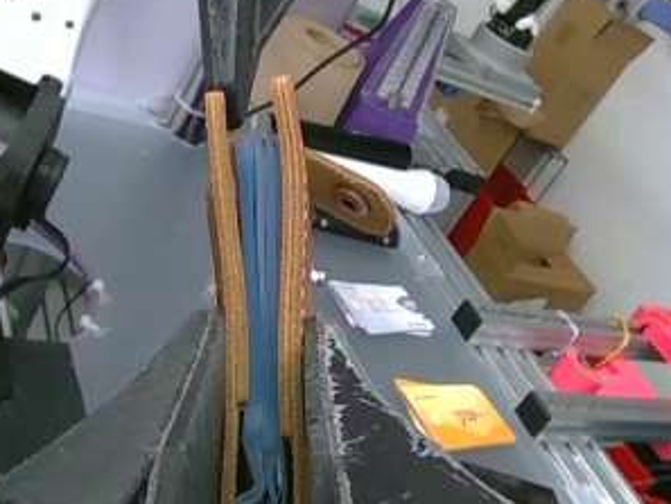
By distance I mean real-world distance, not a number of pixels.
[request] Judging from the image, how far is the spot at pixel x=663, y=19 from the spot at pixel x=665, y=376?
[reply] ~2.166 m
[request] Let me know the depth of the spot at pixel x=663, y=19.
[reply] Looks like 2.810 m.
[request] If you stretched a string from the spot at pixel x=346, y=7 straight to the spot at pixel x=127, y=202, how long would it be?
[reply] roughly 0.393 m
